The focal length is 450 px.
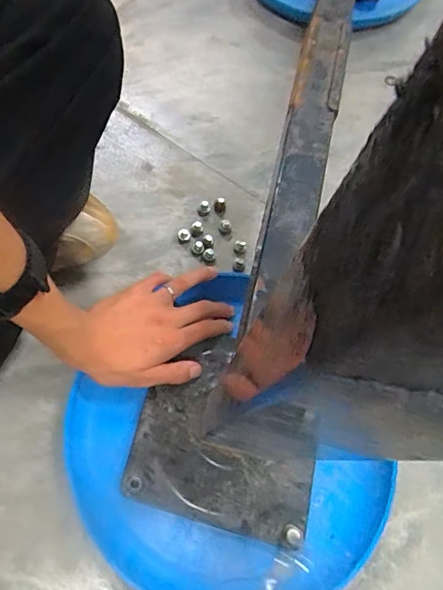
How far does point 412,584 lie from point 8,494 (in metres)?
0.366

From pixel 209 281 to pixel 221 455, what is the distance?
6.43 inches

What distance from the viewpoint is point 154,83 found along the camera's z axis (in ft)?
1.934

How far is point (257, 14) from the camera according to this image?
65.6 centimetres

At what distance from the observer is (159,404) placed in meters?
0.428

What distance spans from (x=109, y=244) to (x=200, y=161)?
0.184 m

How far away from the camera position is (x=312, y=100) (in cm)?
43.4

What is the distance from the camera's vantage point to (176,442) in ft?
1.361

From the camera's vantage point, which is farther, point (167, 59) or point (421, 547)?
point (167, 59)

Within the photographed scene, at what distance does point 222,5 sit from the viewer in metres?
0.663

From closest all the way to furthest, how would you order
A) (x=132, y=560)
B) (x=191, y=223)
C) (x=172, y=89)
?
(x=132, y=560)
(x=191, y=223)
(x=172, y=89)

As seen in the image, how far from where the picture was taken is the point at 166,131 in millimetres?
565

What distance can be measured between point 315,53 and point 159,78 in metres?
0.230

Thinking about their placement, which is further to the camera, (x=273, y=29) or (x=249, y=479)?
(x=273, y=29)

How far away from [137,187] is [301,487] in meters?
0.361

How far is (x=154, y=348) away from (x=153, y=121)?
31.6cm

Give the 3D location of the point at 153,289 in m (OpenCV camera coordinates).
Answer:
(-0.068, -0.007, 0.444)

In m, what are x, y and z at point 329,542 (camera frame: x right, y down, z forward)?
(0.091, 0.212, 0.423)

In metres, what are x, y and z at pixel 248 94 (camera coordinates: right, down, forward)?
(0.034, -0.269, 0.598)

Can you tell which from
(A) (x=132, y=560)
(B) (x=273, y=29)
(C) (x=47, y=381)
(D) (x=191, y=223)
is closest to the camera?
(A) (x=132, y=560)

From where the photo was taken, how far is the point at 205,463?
1.343ft

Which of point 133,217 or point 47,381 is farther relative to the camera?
point 133,217

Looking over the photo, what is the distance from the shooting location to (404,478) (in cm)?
46.1
